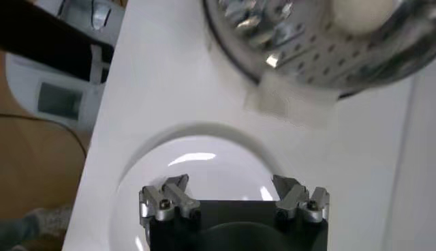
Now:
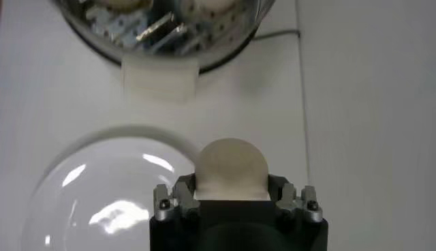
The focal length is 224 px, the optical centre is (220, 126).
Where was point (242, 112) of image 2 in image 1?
[331, 140]
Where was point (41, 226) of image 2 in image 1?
[126, 201]
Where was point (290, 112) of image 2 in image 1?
[383, 151]
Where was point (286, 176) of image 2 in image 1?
[361, 217]
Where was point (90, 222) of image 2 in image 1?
hidden
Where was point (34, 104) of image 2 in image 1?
[140, 88]
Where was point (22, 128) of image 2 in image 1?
[127, 108]
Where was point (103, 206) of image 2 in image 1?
hidden
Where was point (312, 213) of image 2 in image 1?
on the gripper
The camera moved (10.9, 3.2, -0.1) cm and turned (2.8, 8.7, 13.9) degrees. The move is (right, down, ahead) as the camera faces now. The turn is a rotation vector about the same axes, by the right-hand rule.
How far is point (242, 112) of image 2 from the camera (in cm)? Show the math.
Same point in image 1: (331, 140)
Lens distortion: small
Corrected for the turn = (331, 140) rotated by (-2.8, -8.7, -13.9) degrees = (293, 128)
Disparity in x = 293 − 242 = 51 px
Pixels from centre = 293 − 220 = 73 px
Depth = (focal length × move right − pixels from centre × move ahead) ÷ disparity = (224 × 10.9 − 73 × (-0.1)) ÷ 51 = (2441.6 − (-7.3)) ÷ 51 = 2448.9 ÷ 51 = 48.0 cm
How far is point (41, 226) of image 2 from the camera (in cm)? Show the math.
Same point in image 1: (126, 201)
Lens distortion: small
Corrected for the turn = (126, 201) rotated by (-2.8, -8.7, -13.9) degrees = (106, 246)
Disparity in x = 106 − 41 = 65 px
Pixels from centre = 106 − 220 = -114 px
Depth = (focal length × move right − pixels from centre × move ahead) ÷ disparity = (224 × 10.9 − (-114) × (-0.1)) ÷ 65 = (2441.6 − 11.4) ÷ 65 = 2430.2 ÷ 65 = 37.4 cm
